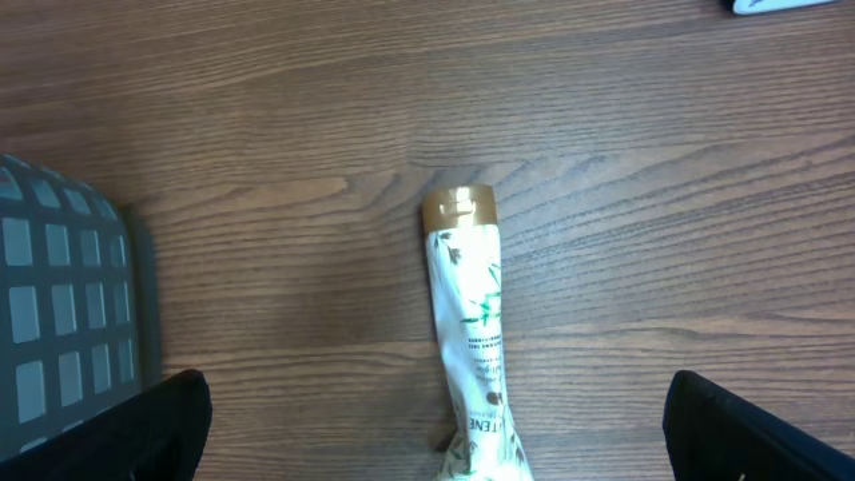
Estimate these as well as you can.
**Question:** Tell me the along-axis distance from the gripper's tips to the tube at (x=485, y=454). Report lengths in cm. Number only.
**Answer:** 10.1

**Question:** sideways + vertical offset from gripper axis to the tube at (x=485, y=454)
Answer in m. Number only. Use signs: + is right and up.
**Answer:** 0.033, -0.149

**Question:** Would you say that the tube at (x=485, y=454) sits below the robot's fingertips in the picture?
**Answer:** yes

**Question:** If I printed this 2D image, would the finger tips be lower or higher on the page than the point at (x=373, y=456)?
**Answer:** higher

